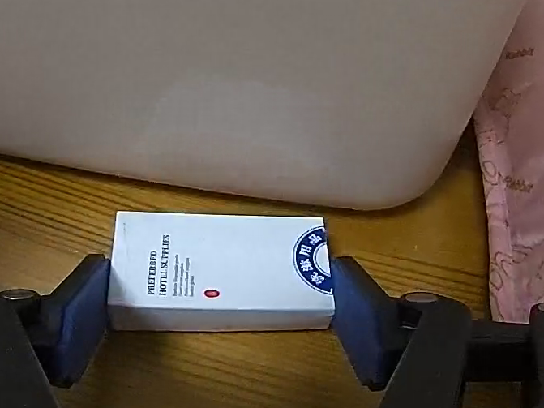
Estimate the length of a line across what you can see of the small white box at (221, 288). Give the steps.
Physical span ≈ 3.1 cm
Edges: (220, 332), (223, 215)
Span in pixels = √((223 − 220)² + (332 − 215)²) = 117 px
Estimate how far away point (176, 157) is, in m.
0.17
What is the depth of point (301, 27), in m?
0.13
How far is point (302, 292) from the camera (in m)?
0.14
